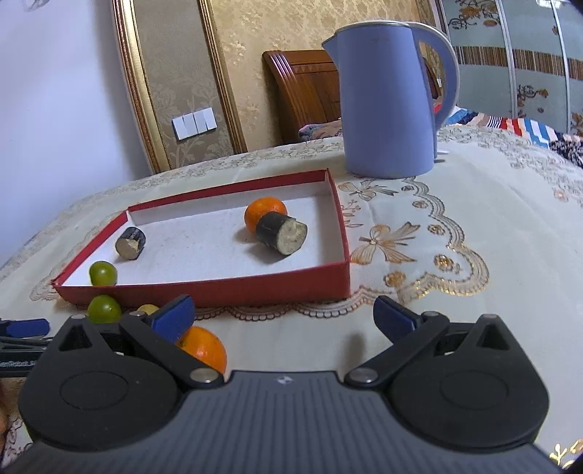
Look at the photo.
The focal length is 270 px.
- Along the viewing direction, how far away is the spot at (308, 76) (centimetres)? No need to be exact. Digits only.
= 117
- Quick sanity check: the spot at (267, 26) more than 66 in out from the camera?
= Nope
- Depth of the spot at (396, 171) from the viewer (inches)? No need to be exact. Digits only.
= 14
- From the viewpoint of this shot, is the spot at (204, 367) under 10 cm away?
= Yep
